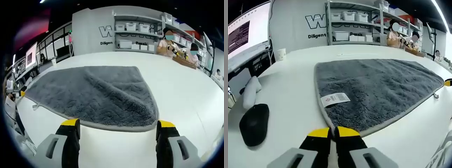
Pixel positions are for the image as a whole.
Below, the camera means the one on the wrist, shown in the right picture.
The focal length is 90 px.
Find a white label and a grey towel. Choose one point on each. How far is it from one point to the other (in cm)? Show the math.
White label: at (335, 99), depth ≈ 16.6 cm
Grey towel: at (381, 90), depth ≈ 18.0 cm
Gap in the image plane ≈ 10.7 cm
Depth gap = 18.0 − 16.6 = 1.4 cm
Straight-line distance = √(gap in the image plane² + depth gap²) = √(10.7² + 1.4²) = 10.8 cm
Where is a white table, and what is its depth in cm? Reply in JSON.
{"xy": [297, 92], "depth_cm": 20.7}
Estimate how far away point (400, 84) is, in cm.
19.2
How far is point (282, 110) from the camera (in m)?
0.158
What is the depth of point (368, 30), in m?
2.450
